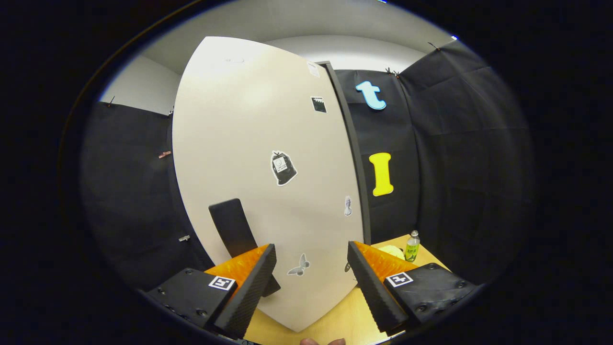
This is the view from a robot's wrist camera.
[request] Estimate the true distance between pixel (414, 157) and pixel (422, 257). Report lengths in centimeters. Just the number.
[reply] 75.0
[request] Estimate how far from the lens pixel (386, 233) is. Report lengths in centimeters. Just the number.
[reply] 100.4
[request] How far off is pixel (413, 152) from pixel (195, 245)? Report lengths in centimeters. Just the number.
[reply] 165.9
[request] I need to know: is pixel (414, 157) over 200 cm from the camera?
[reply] no
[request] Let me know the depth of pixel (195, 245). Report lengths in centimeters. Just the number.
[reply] 74.2
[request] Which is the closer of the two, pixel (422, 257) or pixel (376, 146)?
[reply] pixel (422, 257)
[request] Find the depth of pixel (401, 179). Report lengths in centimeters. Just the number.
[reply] 94.8
